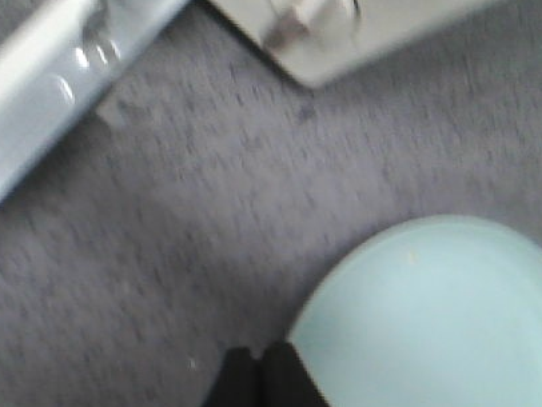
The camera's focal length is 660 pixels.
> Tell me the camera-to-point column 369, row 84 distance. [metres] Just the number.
0.342
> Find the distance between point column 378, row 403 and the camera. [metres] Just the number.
0.319
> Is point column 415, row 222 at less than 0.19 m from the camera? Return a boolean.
false
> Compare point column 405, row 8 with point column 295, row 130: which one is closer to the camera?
point column 405, row 8
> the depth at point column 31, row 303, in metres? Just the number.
0.260
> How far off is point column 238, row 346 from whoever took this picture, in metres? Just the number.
0.297
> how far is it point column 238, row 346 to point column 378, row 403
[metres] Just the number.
0.078
